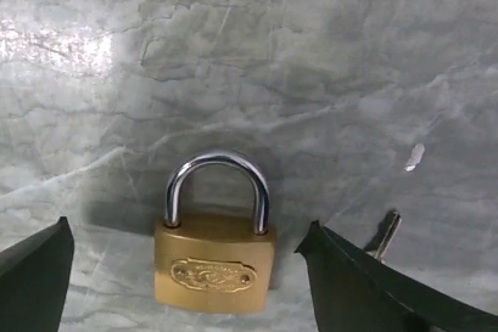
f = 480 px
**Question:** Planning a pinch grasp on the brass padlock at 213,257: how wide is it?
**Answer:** I'd say 36 mm.

